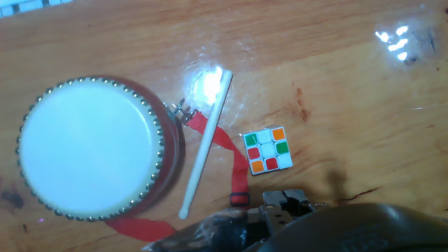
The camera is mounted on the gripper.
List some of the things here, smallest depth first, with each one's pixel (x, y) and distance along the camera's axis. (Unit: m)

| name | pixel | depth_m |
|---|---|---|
| red and white drum | [90, 148] | 0.352 |
| rubik's cube | [267, 150] | 0.415 |
| white wooden drumstick | [206, 143] | 0.465 |

